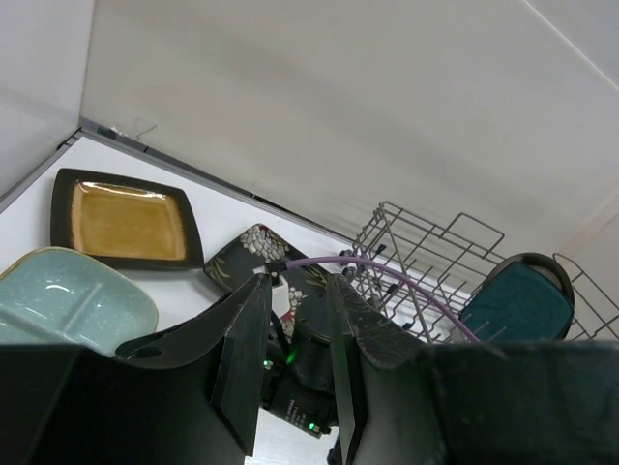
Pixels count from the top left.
Q1. Along the tool's pointing axis, how far past the tip is the teal plate at (x=61, y=297)? Spell it out.
A1. Nine centimetres

Q2. Am I to the right of the teal plate at (x=61, y=297), meaning I should slide left?
A2. Yes

